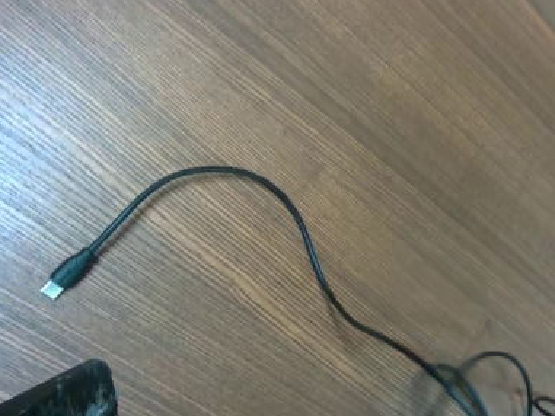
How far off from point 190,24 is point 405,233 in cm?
19.2

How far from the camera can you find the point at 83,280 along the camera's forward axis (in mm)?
251

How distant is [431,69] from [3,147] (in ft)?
0.94

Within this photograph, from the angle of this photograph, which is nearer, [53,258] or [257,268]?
[53,258]

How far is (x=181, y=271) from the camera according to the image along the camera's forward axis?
0.874ft

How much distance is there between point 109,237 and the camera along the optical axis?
25.9 centimetres

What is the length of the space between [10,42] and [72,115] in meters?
0.05

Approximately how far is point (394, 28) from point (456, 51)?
60mm

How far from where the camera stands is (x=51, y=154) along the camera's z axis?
0.26 meters

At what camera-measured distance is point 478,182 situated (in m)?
0.35

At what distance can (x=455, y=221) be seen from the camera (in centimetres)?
33.5

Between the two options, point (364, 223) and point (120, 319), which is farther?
point (364, 223)

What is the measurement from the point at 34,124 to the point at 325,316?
0.19m

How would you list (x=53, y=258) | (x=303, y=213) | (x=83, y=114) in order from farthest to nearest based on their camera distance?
1. (x=303, y=213)
2. (x=83, y=114)
3. (x=53, y=258)

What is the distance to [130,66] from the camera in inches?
11.17

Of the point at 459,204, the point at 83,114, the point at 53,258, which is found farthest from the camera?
the point at 459,204

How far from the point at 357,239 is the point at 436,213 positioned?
6.9 cm

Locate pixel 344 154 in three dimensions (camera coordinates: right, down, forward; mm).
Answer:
(46, -36, 316)

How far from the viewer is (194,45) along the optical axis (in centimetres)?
29.9

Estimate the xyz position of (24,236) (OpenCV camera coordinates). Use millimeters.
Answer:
(-121, 14, 248)

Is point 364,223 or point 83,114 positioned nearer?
point 83,114

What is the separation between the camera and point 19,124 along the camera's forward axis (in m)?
0.26

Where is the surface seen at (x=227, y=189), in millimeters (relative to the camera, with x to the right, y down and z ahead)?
(-28, -10, 285)
